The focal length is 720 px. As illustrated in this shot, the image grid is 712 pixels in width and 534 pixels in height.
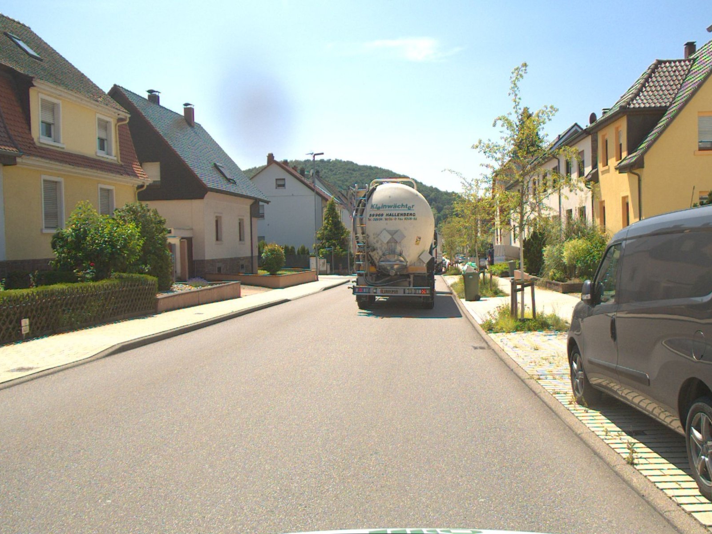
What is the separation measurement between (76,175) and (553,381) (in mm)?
19827

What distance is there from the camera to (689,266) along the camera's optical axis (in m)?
4.83

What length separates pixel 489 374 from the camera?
9900 millimetres

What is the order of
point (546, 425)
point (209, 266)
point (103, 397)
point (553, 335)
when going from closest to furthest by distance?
point (546, 425) → point (103, 397) → point (553, 335) → point (209, 266)

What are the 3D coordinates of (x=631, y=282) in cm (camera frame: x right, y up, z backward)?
(230, -12, -592)

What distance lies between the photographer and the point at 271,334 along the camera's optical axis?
15806mm

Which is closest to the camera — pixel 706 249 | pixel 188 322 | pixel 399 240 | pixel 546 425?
pixel 706 249

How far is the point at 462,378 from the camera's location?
31.6ft

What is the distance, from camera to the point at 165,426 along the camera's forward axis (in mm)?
6925

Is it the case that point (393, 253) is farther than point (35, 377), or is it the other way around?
point (393, 253)

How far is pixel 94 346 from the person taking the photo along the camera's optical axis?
1271 centimetres

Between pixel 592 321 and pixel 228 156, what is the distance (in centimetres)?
4430

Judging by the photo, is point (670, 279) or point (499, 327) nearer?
point (670, 279)

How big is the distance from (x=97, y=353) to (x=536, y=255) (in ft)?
91.0

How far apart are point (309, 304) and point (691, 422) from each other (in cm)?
2177

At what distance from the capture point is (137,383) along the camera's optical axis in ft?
31.0

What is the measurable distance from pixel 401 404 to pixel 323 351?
4839mm

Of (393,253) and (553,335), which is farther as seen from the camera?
(393,253)

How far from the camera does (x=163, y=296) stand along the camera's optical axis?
23.0 meters

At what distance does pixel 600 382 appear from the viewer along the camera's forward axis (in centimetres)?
733

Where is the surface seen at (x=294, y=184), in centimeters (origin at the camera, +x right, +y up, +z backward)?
(-608, 775, -7124)

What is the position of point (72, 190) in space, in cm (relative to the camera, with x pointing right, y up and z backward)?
(-938, 241, -2420)

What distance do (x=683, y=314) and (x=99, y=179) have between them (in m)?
24.0
